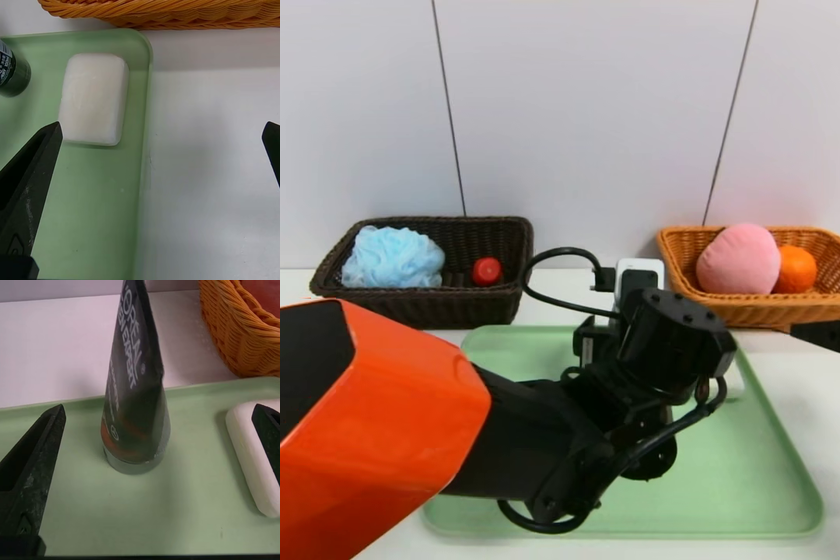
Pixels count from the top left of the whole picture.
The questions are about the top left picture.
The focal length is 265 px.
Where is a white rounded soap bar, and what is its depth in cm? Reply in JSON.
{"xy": [93, 98], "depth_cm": 23.9}
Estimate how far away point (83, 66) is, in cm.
24.6
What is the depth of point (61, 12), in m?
0.202
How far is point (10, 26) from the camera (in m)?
0.330
